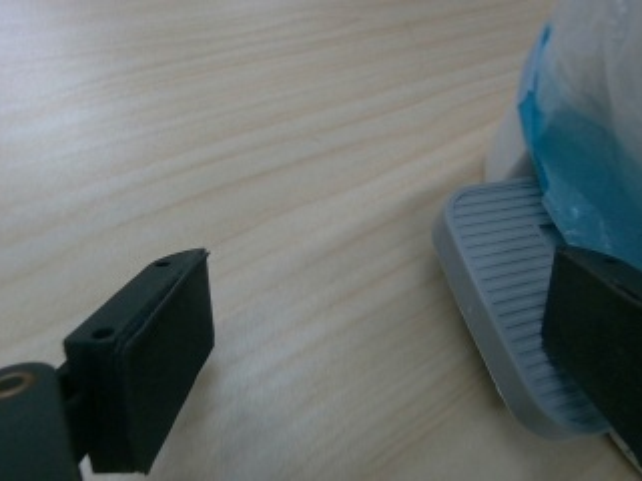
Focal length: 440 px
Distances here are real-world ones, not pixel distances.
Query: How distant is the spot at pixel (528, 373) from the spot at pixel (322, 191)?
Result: The distance of the spot at pixel (322, 191) from the spot at pixel (528, 373) is about 8.9 cm.
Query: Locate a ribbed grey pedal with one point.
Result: (504, 291)
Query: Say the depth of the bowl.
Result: I don't see any bowl in this image.
